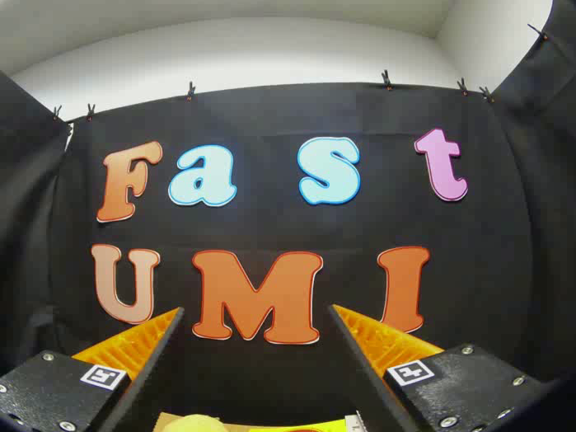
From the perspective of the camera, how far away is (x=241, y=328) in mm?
663

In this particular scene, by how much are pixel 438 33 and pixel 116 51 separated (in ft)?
9.741

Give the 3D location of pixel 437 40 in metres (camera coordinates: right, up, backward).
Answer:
(1.531, 1.863, -1.756)

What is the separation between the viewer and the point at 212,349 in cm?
66.2

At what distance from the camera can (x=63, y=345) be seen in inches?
26.71

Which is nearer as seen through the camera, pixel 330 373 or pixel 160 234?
pixel 330 373

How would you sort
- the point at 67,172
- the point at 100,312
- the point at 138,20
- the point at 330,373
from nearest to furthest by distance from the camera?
1. the point at 330,373
2. the point at 100,312
3. the point at 67,172
4. the point at 138,20

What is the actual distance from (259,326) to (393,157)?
0.639 meters

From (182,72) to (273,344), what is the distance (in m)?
1.847

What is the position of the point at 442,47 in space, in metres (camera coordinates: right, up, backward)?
(1.518, 1.726, -1.714)

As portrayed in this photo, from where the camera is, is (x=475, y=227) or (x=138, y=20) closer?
(x=475, y=227)

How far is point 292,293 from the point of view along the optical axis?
2.186 ft

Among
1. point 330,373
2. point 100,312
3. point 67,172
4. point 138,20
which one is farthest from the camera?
point 138,20

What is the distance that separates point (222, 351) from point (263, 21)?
2.407 metres

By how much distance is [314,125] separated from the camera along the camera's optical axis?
0.762m

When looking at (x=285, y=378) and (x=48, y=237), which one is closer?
(x=285, y=378)

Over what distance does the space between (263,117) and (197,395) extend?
1.035 metres

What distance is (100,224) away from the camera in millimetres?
798

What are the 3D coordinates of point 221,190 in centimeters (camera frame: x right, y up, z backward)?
(-19.0, 8.4, -75.2)

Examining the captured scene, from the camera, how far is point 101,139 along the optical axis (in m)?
0.878

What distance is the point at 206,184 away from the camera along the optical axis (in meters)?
0.762

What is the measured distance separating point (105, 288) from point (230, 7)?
2.342 metres

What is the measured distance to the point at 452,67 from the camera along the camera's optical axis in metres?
1.678
